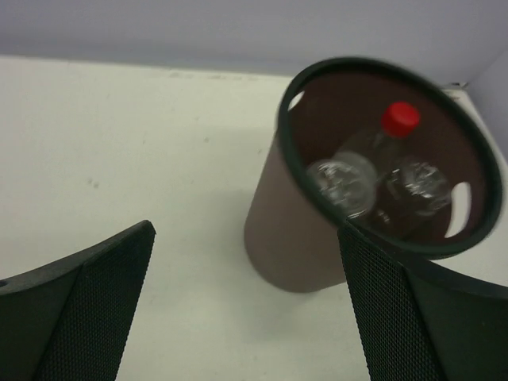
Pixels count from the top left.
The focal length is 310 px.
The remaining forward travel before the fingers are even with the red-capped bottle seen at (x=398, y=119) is 16.3cm.
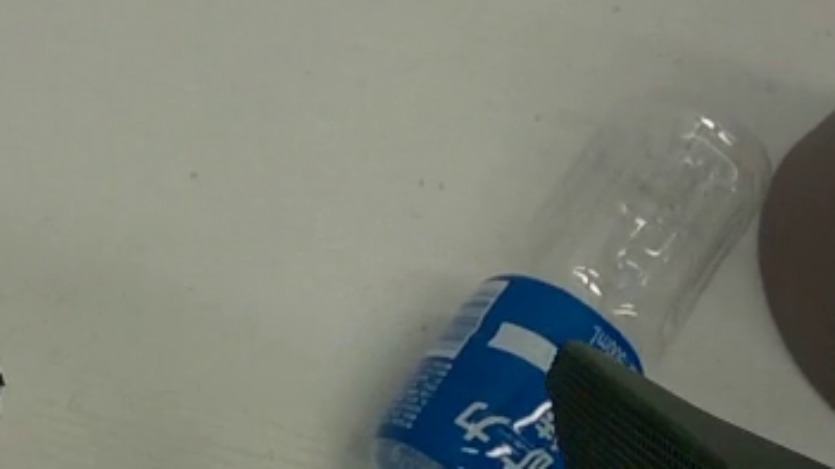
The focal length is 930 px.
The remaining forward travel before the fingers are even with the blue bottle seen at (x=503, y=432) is 6.0cm.
